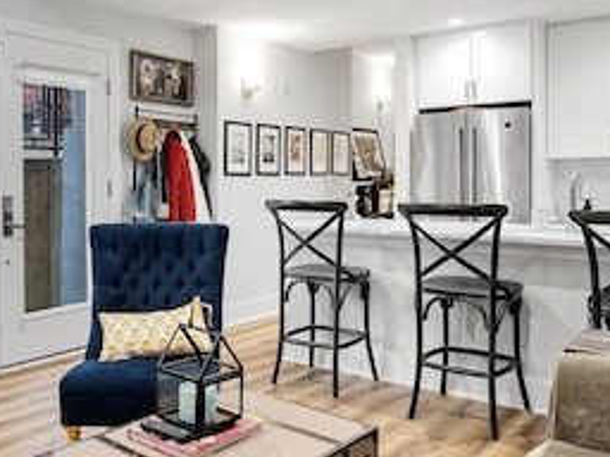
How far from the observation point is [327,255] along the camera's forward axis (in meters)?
4.11

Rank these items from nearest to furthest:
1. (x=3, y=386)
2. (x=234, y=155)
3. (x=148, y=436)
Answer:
(x=148, y=436), (x=3, y=386), (x=234, y=155)

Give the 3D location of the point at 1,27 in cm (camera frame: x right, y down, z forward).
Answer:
(-184, -122, 391)

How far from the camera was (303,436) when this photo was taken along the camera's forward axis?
1825 mm

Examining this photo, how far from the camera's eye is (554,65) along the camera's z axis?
5625mm

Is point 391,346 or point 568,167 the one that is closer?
point 391,346

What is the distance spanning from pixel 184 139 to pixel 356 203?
7.49 ft

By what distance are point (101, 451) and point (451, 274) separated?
244 cm

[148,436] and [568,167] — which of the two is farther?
[568,167]

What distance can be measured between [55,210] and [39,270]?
0.41 m

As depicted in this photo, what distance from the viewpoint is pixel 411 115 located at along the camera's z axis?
5991 millimetres

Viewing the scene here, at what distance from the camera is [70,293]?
14.9 ft

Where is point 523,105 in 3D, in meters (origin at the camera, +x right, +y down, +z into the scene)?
(1.62, -0.95, 5.61)

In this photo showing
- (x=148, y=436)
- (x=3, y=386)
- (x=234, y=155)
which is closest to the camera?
(x=148, y=436)

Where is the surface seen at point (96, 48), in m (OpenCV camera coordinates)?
(-1.45, -1.24, 4.57)

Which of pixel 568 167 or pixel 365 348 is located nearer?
pixel 365 348

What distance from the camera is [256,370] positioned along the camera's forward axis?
4262 millimetres

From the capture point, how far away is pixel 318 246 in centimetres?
427

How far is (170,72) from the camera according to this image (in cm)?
522

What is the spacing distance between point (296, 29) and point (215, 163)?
1291 millimetres

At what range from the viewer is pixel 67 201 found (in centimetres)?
449

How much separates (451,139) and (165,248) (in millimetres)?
3383

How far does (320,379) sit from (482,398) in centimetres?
85
